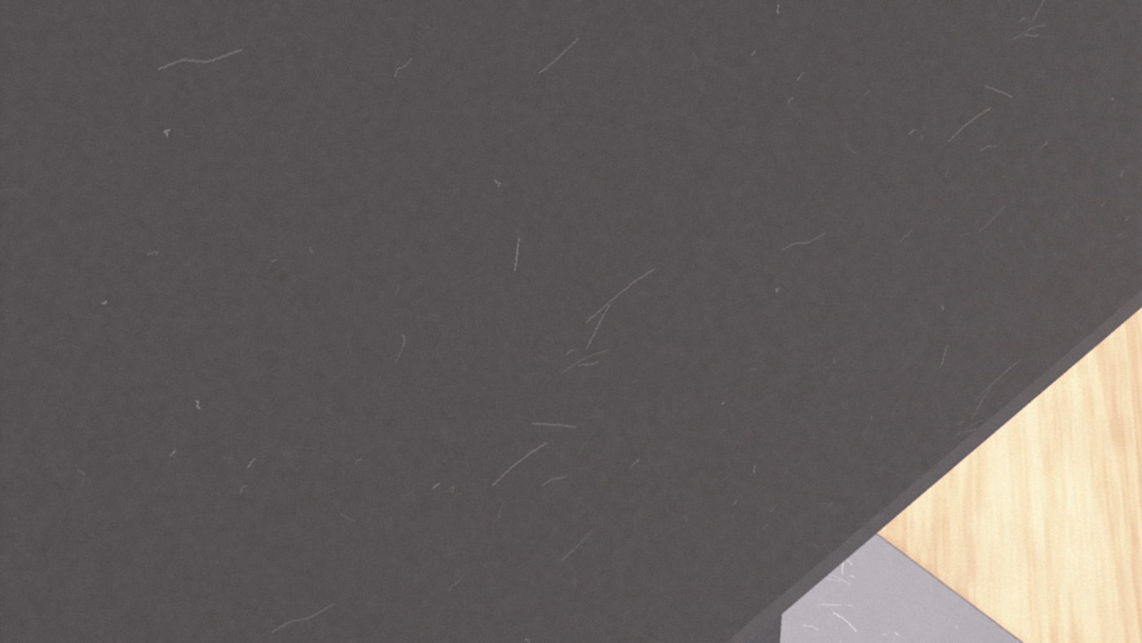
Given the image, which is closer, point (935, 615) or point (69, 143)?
point (69, 143)

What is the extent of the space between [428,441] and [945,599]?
0.333 meters

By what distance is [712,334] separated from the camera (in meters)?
0.551

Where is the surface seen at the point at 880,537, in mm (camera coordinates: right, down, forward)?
(103, 72, 795)

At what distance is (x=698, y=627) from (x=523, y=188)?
0.683 ft

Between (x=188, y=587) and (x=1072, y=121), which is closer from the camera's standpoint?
(x=188, y=587)

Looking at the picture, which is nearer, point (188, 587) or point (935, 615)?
point (188, 587)

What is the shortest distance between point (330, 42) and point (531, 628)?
0.208 metres

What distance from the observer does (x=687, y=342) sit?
544mm

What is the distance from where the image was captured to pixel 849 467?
25.57 inches

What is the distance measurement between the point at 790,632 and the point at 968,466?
10.1 centimetres

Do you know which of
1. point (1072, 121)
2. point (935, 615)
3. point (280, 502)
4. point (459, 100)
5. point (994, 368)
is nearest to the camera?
point (459, 100)

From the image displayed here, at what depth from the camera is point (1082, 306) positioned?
2.328 ft

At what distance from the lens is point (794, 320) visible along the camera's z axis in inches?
22.72

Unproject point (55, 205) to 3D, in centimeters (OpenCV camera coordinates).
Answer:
(-8.0, -1.8, 37.2)

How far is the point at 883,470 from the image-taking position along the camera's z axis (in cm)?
66.8

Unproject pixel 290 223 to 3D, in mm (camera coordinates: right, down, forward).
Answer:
(-49, -17, 416)

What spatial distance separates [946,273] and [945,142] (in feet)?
0.174

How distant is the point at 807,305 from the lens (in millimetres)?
578

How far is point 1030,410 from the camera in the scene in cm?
84.3

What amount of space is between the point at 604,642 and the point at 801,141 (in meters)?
0.144

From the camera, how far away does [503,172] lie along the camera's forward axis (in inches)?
17.90

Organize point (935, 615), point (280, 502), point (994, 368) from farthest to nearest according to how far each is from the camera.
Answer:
point (935, 615) → point (994, 368) → point (280, 502)
